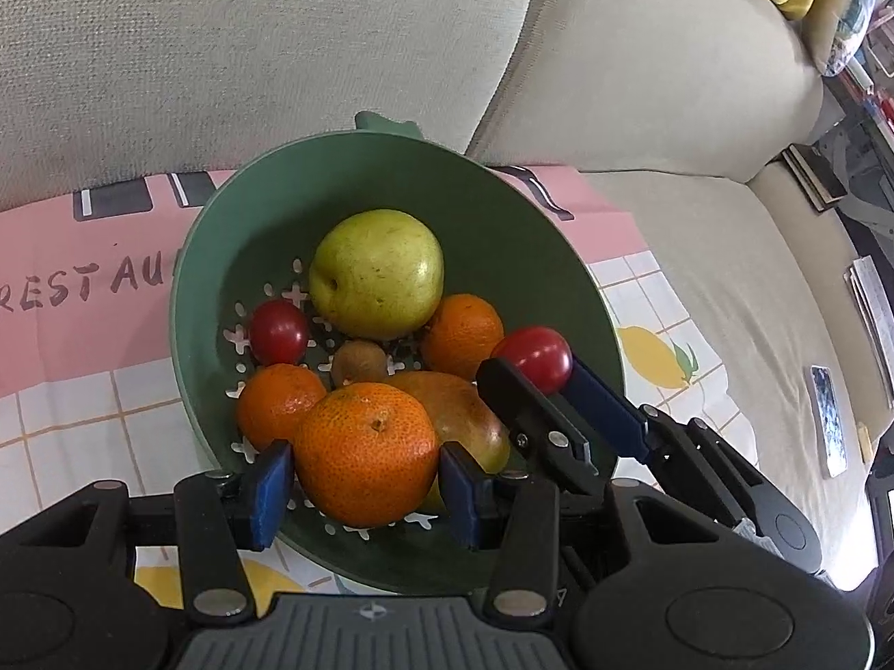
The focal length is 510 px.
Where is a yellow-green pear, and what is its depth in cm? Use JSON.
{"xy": [378, 272], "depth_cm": 22.1}
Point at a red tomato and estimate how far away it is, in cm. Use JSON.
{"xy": [278, 329], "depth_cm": 22.5}
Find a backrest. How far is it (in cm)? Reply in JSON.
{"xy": [163, 27], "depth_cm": 20.8}
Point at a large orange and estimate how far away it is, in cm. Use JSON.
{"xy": [365, 453], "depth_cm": 13.2}
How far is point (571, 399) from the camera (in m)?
0.198
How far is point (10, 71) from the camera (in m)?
0.179
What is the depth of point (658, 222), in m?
0.467
